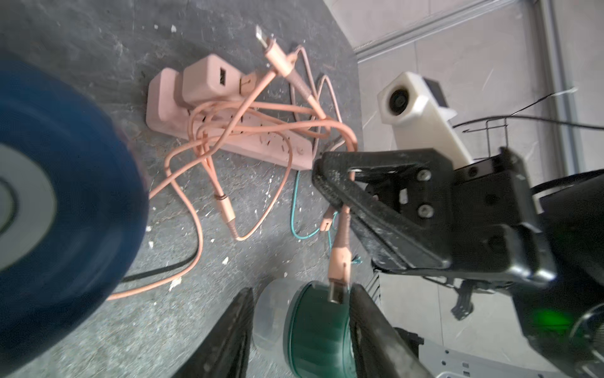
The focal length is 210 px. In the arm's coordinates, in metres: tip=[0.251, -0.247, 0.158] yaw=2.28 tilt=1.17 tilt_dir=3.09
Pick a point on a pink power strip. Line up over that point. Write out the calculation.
Pink power strip: at (263, 146)
Where the gripper would land: (150, 275)
Gap right in the image: about 0.083 m
Gap up in the image: about 0.125 m
Image right, in the arm's axes = (cos(yaw), sin(yaw)) = (cos(2.28), sin(2.28)) = (-0.651, 0.759)
Image up, in the arm's axes = (-sin(yaw), cos(yaw)) = (-0.759, -0.651)
Move = gap right * image right + gap up * image up = 0.083 * (-0.651, 0.759) + 0.125 * (-0.759, -0.651) = (-0.149, -0.018) m
Goal = tip + move = (0.251, -0.247) + (-0.149, -0.018) = (0.102, -0.265) m
Length of the move = sqrt((-0.149)^2 + (-0.018)^2) = 0.150 m
Lined up already (within 0.02 m)? 0.150 >= 0.02, so no
